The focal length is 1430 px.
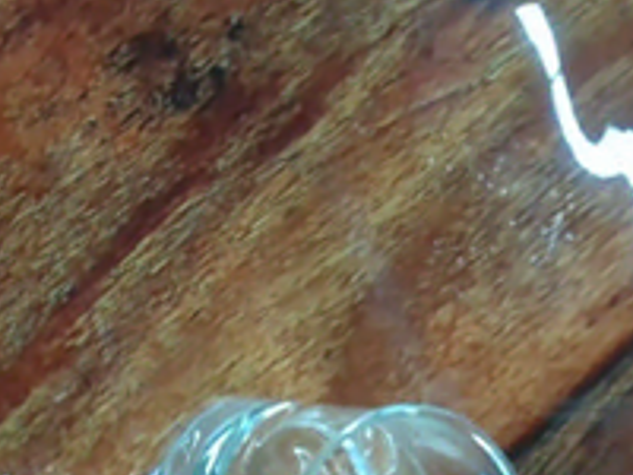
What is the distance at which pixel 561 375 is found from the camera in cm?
59.5

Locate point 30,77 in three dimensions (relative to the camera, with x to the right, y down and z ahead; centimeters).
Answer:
(-9.8, -5.5, 48.2)

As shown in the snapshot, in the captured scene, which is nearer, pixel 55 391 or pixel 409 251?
pixel 55 391

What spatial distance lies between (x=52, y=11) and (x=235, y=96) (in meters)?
0.076

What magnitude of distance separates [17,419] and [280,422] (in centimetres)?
9.7

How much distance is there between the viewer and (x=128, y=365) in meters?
0.496

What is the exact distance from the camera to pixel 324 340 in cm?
53.7

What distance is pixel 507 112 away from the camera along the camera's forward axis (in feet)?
1.926

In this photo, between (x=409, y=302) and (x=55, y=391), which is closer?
(x=55, y=391)

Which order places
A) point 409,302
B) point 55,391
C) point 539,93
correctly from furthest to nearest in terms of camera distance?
point 539,93
point 409,302
point 55,391

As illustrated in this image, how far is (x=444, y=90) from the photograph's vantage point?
0.572 m

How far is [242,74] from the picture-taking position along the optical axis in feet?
1.724

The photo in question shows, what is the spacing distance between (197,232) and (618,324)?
0.197 m

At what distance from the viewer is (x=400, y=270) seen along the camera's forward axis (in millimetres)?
557

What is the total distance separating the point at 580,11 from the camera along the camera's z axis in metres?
0.609

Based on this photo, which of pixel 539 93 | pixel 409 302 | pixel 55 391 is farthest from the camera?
pixel 539 93

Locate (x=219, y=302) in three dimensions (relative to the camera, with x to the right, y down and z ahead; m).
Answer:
(-0.035, 0.023, 0.516)

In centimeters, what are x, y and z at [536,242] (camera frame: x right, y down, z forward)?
(8.8, 0.2, 59.1)

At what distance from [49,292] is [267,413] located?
0.307ft

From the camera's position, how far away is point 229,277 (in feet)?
1.699

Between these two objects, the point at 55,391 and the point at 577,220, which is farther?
the point at 577,220

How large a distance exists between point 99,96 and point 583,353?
0.233m

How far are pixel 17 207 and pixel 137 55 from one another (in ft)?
0.235
